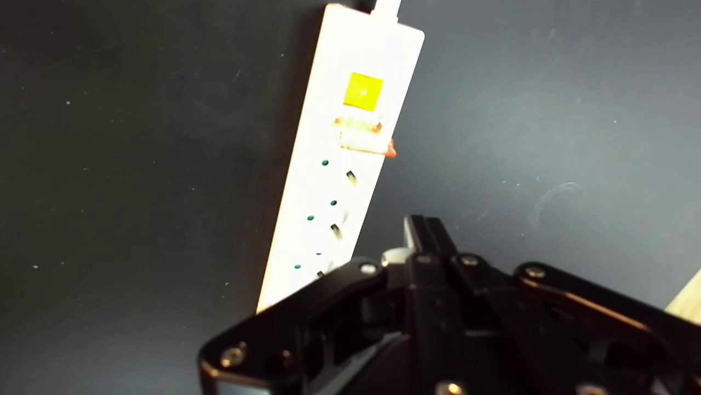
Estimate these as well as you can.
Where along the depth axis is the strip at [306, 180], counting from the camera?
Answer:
249 mm.
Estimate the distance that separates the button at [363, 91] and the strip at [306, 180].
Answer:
65 mm.
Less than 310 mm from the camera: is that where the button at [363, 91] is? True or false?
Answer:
True.
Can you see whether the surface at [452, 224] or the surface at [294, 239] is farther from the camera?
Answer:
The surface at [452, 224].
